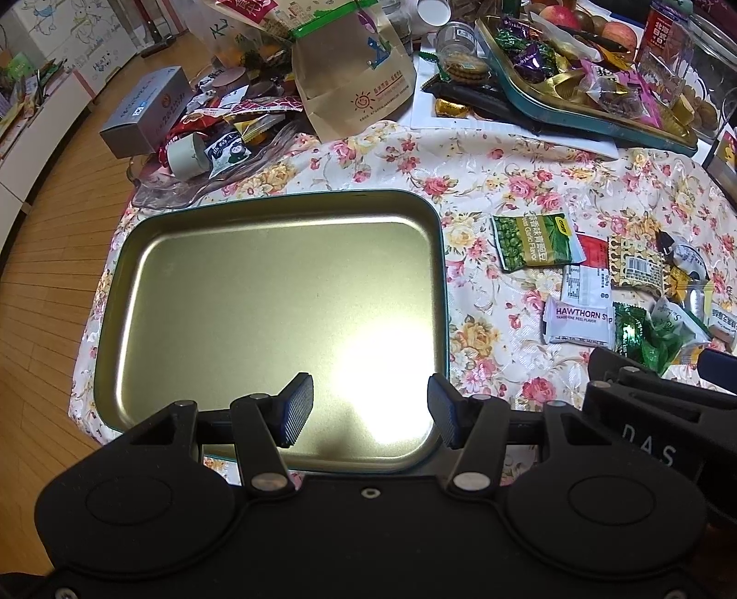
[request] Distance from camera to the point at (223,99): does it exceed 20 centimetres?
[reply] yes
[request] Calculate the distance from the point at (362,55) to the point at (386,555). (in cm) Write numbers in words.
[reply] thirty-six centimetres
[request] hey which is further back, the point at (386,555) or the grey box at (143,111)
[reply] the grey box at (143,111)
